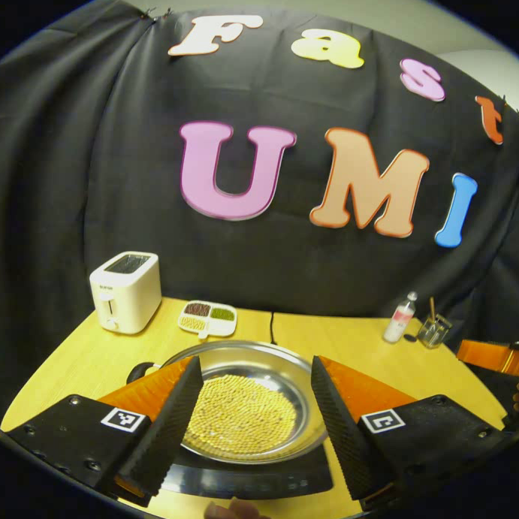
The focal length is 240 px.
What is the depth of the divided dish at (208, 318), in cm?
64.8
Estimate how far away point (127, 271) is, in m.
0.513
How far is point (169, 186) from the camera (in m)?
0.599
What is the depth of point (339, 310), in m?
0.753
